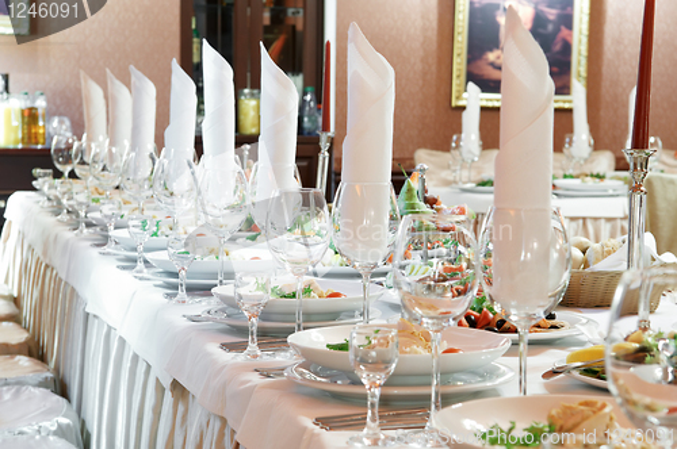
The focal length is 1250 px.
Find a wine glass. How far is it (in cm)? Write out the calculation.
Location: (524, 267)
Endpoints: (524, 210), (526, 394)
Size in pixels = √((526 − 524)² + (394 − 210)²) = 184 px
Physical size ≈ 21.4 cm
Distance = focal length × physical size ÷ size in pixels = 1250 × 21.4 ÷ 184 = 145.4 cm
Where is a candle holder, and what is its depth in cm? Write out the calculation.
Location: (638, 221)
Endpoints: (637, 150), (641, 327)
Size in pixels = √((641 − 637)² + (327 − 150)²) = 177 px
Physical size ≈ 25.8 cm
Distance = focal length × physical size ÷ size in pixels = 1250 × 25.8 ÷ 177 = 182.2 cm
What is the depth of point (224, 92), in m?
2.65
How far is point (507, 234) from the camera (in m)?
1.46
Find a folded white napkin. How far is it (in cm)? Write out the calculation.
Location: (517, 177)
Endpoints: (512, 7), (520, 307)
Size in pixels = √((520 − 512)² + (307 − 7)²) = 300 px
Physical size ≈ 35.7 cm
Distance = focal length × physical size ÷ size in pixels = 1250 × 35.7 ÷ 300 = 148.8 cm
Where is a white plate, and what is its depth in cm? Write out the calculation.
Location: (398, 391)
Endpoints: (287, 377), (504, 383)
Size in pixels = √((504 − 287)² + (383 − 377)²) = 217 px
Physical size ≈ 26.3 cm
Distance = focal length × physical size ÷ size in pixels = 1250 × 26.3 ÷ 217 = 151.5 cm
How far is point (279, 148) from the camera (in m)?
2.31
